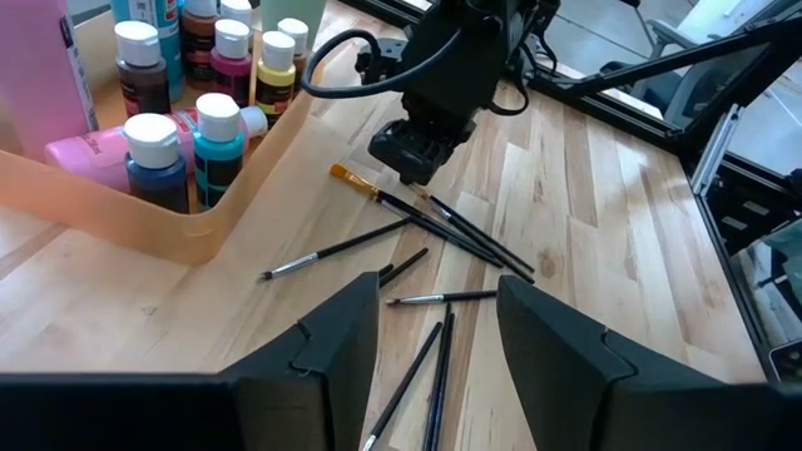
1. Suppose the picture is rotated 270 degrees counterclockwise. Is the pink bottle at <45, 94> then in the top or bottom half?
Top.
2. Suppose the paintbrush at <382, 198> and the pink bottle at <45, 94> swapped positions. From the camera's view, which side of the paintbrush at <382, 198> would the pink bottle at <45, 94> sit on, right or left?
Right.
